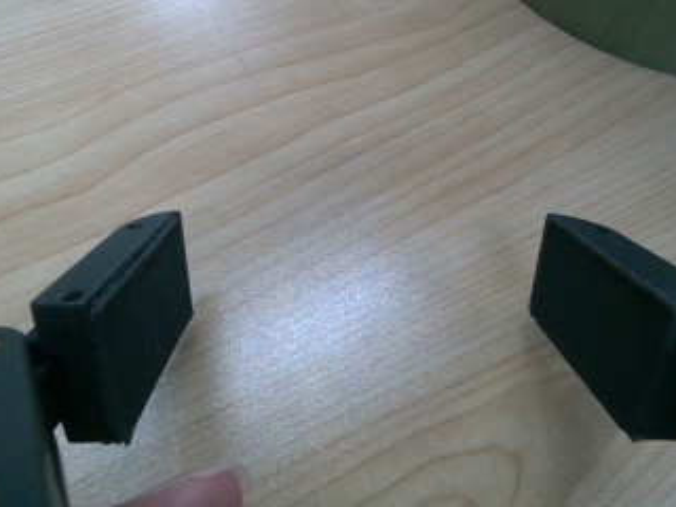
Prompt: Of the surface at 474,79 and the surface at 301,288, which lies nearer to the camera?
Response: the surface at 301,288

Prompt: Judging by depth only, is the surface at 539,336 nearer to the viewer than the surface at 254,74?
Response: Yes

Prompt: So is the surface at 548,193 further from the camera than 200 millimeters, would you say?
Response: No

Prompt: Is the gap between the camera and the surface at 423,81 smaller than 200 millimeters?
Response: Yes

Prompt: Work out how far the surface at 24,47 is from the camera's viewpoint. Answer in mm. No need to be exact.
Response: 150 millimeters.

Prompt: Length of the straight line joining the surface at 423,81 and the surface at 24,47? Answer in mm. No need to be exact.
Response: Looks like 133 millimeters.

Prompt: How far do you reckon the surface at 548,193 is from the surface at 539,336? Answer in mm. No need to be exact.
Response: 44 millimeters or so.

